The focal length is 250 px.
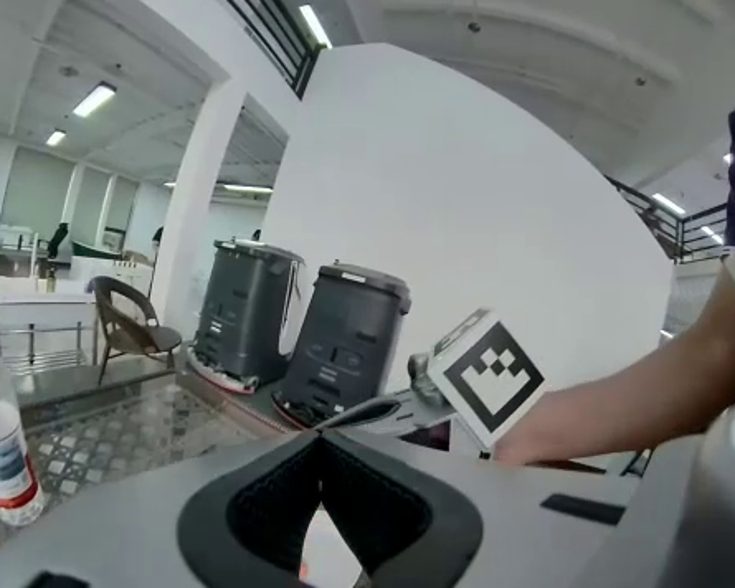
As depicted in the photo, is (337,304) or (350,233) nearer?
(337,304)

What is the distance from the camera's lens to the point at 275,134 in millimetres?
2297

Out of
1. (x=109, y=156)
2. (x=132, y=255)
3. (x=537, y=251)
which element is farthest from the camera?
(x=132, y=255)

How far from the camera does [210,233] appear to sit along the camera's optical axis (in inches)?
210.61

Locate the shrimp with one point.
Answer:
[304,570]

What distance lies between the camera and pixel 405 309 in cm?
140.3

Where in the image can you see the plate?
(329, 545)

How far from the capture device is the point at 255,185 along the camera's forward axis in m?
4.284

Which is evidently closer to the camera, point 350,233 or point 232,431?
point 232,431

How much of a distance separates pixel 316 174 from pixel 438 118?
1.231 metres

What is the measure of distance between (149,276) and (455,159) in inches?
160.68

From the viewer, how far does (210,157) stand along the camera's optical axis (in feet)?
5.020

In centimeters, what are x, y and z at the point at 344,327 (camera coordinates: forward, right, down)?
(133.2, -12.2, 18.2)

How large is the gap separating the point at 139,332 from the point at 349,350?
1053 mm

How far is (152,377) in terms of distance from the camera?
39.1cm

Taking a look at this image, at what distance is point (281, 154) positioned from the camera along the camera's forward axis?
324.9cm

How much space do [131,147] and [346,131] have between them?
12.984ft

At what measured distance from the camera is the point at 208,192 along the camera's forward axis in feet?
5.272

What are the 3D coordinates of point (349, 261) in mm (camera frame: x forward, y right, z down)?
(2144, -152, -279)
